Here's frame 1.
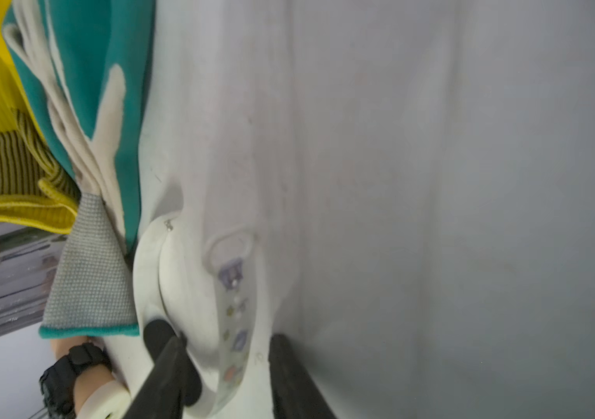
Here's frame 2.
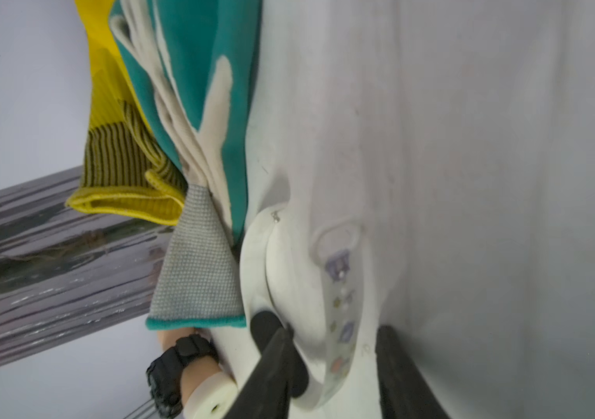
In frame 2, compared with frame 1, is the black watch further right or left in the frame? right
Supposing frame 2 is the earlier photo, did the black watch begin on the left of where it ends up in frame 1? no
